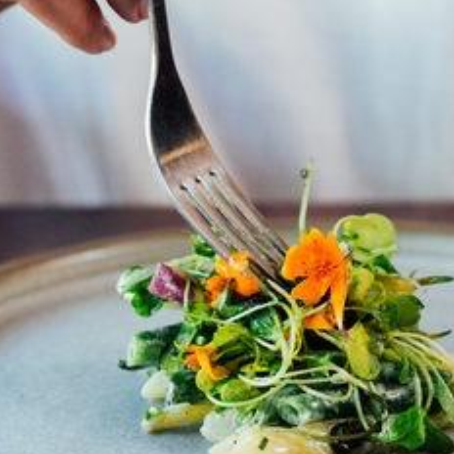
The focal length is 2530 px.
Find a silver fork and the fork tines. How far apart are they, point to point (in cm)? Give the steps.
Silver fork: at (165, 85), depth ≈ 62.5 cm
Fork tines: at (229, 220), depth ≈ 59.5 cm
Offset across the image ≈ 3.6 cm
Depth offset = 62.5 - 59.5 = 3.0 cm
Total distance = √(offset across the image² + depth offset²) = √(3.6² + 3.0²) = 4.7 cm
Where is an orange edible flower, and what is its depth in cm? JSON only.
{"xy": [319, 276], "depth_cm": 54.6}
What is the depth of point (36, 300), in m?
0.632
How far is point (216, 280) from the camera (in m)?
0.566
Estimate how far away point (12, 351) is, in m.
0.597
